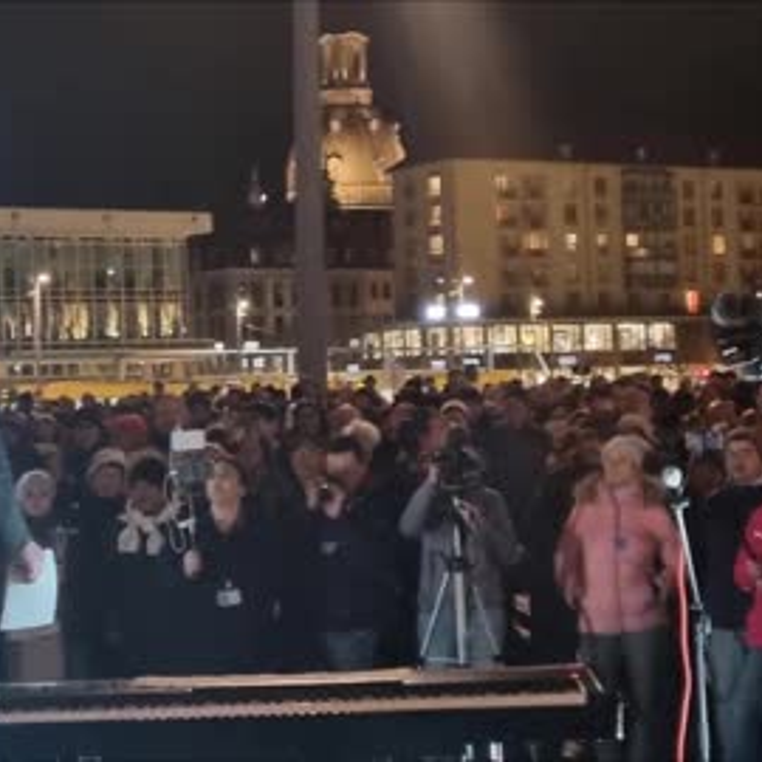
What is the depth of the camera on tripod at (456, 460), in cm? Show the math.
Edges: (458, 427), (458, 493)
Actual size ≈ 36.8 cm
Apparent size = 493 - 427 = 66 px
Focal length ≈ 2010 px
Depth = focal length × actual size / apparent size = 2010 × 36.8 / 66 = 1120.7 cm
